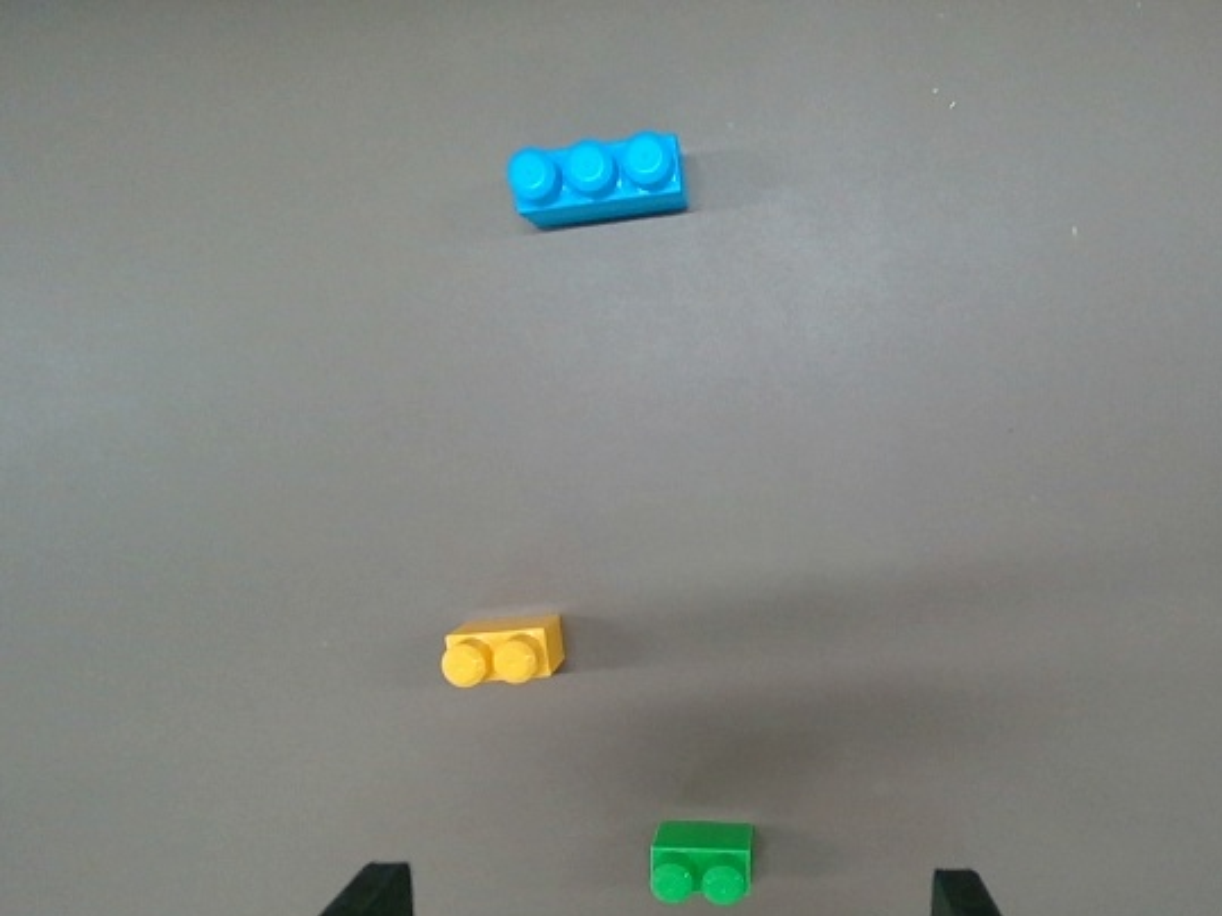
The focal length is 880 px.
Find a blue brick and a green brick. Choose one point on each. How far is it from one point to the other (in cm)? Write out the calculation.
Blue brick: pixel (586, 182), depth ≈ 47.7 cm
Green brick: pixel (697, 855), depth ≈ 54.8 cm
Difference across the image ≈ 39.5 cm
Depth difference = 54.8 − 47.7 = 7.1 cm
Straight-line distance = √(difference across the image² + depth difference²) = √(39.5² + 7.1²) = 40.1 cm
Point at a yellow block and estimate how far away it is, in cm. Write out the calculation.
Position in the image: (515, 651)
Edge pixels: (442, 656), (562, 647)
Size in the image = √((562 − 442)² + (656 − 647)²) = 120 px
Physical size ≈ 7.1 cm
Distance = focal length × physical size / size in the image = 880 × 7.1 / 120 = 52.1 cm
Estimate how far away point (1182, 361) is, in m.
0.524
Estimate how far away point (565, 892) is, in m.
0.600
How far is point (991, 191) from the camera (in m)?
0.514
